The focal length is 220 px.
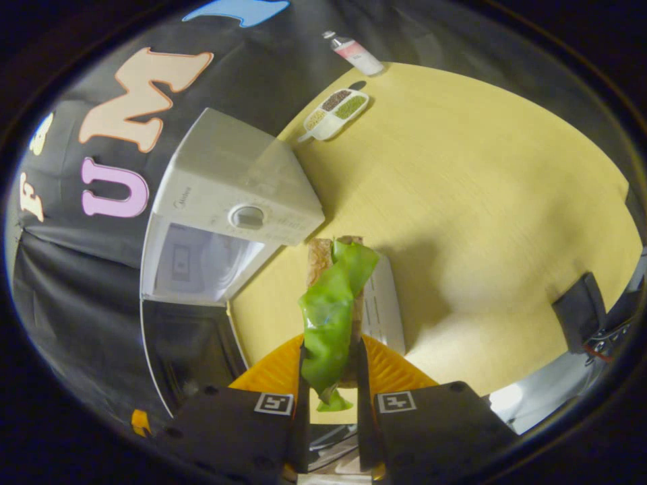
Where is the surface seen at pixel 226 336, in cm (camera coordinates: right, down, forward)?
(-23.6, 25.6, 44.1)

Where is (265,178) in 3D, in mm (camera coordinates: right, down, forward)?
(-76, -96, 267)

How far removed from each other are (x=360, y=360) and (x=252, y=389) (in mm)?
59

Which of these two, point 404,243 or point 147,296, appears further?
point 147,296

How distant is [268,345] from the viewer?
1.254 ft

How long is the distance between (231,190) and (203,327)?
39.9 centimetres

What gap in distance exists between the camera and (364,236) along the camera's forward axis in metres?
0.285

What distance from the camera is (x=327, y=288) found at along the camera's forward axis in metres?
0.107

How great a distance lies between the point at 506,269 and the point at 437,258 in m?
0.080

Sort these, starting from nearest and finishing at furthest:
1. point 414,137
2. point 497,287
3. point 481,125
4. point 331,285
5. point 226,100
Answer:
point 331,285
point 497,287
point 481,125
point 414,137
point 226,100

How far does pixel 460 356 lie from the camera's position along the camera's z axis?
16.2 cm

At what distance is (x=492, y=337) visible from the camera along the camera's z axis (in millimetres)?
146

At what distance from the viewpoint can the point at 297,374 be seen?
0.281 ft

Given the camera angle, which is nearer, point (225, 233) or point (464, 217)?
point (464, 217)

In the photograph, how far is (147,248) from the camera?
0.269m

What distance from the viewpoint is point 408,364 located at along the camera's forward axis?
89 millimetres

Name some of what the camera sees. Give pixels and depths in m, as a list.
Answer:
- microwave [234, 182]: 0.213 m
- table [490, 202]: 0.177 m

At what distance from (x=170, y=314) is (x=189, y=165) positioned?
40.7 cm
